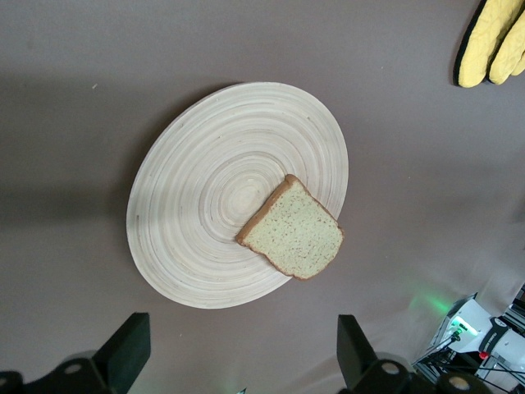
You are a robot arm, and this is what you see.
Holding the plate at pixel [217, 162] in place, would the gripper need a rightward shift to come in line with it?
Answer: no
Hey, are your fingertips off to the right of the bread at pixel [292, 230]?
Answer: no
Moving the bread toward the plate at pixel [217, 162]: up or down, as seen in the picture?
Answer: up
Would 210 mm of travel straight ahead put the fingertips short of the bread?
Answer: yes
